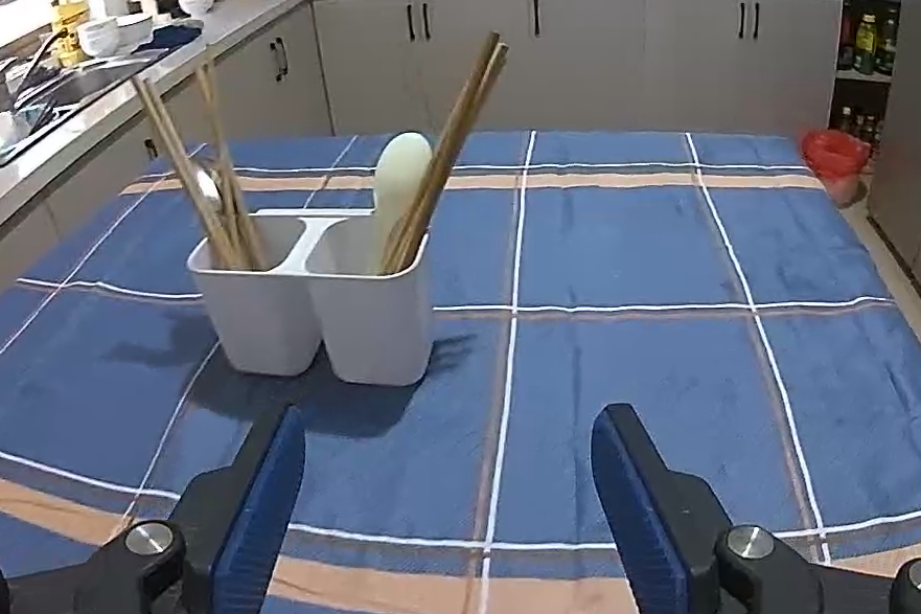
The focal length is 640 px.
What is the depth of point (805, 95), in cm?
211.5
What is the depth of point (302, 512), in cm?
33.8
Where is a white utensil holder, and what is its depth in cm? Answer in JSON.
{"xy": [320, 296], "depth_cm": 37.9}
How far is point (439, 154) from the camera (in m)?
0.40
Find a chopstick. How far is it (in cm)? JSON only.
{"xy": [407, 239], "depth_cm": 40.7}
